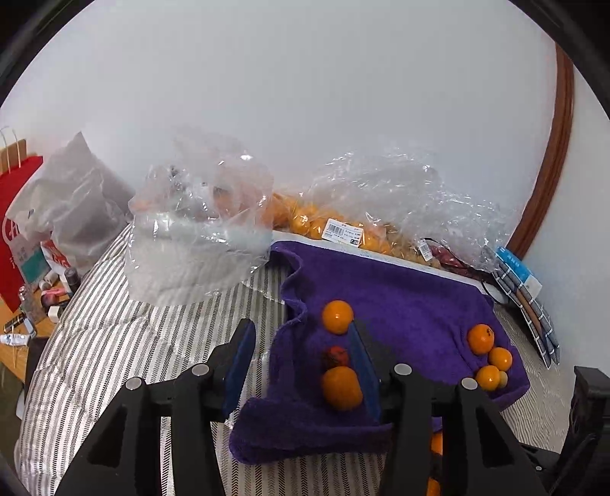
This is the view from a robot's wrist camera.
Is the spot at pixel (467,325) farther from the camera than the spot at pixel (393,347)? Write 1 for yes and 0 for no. 1
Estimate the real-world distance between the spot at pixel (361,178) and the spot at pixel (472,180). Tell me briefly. About 0.301m.
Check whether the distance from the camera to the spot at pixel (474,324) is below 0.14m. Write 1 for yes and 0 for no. 0
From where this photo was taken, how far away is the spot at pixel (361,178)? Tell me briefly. Maybe 0.388m.
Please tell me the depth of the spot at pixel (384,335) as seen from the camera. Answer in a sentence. It's about 0.234m away.
